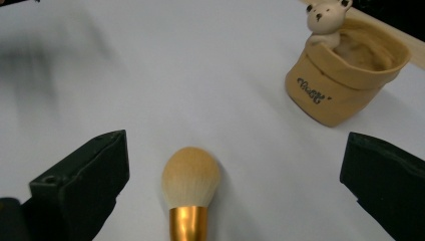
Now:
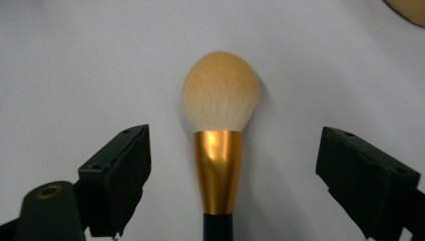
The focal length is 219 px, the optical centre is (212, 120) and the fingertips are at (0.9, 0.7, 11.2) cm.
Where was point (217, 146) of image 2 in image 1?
[187, 219]
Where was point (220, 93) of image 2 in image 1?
[189, 178]
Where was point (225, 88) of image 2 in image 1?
[192, 174]
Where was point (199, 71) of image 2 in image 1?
[174, 162]
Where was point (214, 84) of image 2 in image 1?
[184, 171]
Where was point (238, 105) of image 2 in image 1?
[202, 186]
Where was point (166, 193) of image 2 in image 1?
out of view
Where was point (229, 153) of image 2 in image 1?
[196, 224]
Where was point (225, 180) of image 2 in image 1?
out of view
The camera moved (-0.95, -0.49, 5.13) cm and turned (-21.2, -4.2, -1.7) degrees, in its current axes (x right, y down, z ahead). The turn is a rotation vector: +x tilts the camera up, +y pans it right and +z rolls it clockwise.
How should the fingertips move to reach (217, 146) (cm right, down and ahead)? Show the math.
Match in image 1: (187, 219)
Lens distortion: small, but the shift is too small to rely on once the turn is undone
Estimated depth: about 12.0 cm
Right of the camera = (x - centre x) * depth / focal length = (217 - 212) * 12.0 / 219 = 0.3 cm
Down from the camera = (y - centre y) * depth / focal length = (146 - 120) * 12.0 / 219 = 1.4 cm
Offset = (right, down, depth) - fingertips = (0.3, 1.4, 12.0) - (0.9, 0.7, 11.2) = (-0.6, 0.7, 0.8) cm
Between the fingers? yes
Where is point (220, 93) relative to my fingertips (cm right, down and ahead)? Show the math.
Match in image 1: (189, 178)
Lens distortion: small
Without the rotation = (189, 178) rotated by (21.2, 4.2, 1.7) degrees = (205, 95)
Shift in x = 205 - 220 = -15 px
Pixels from centre = 205 - 212 = -7 px
Depth = (focal length * move right - pixels from centre * move ahead) / shift = (219 * (-0.95) - (-7) * 5.13) / (-15) = (-208.05 - (-35.91)) / (-15) = -172.14 / (-15) = 11.5 cm
Right of the camera = (x - centre x) * depth / focal length = (220 - 212) * 11.5 / 219 = 0.4 cm
Down from the camera = (y - centre y) * depth / focal length = (93 - 120) * 11.5 / 219 = -1.4 cm
Offset = (right, down, depth) - fingertips = (0.4, -1.4, 11.5) - (0.9, 0.7, 11.2) = (-0.5, -2.1, 0.3) cm
Between the fingers? no
